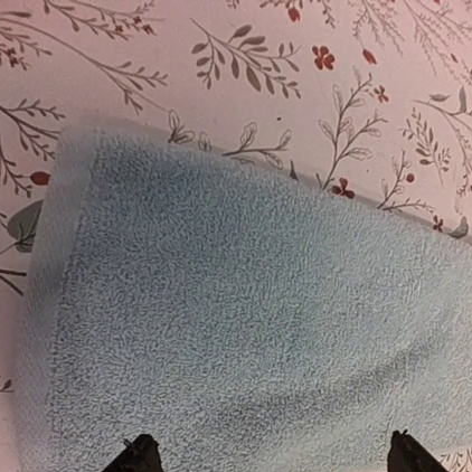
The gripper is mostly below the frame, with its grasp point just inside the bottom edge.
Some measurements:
<question>How far to the left or right of where the gripper is pointing is the blue towel at <234, 312> in cm? Just the number. Count left as positive.</question>
<answer>+1.7</answer>
<question>Is the blue towel at <234, 312> beyond where the jaws end up after a 4 cm advance along their pointing direction? (yes/no)</question>
<answer>yes</answer>
